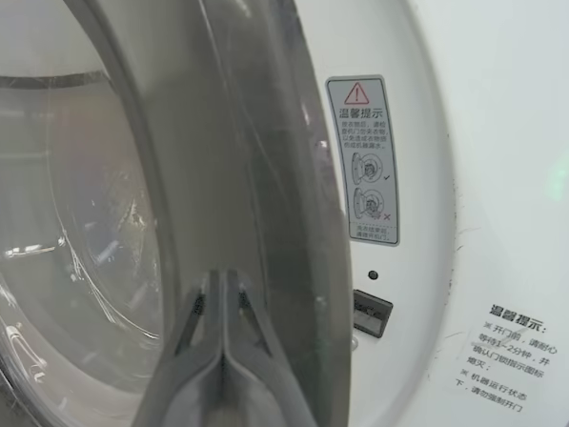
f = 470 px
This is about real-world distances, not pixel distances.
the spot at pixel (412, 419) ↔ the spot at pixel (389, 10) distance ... 20.5 centimetres.
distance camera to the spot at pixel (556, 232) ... 19.9 centimetres.
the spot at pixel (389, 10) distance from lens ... 21.1 centimetres.
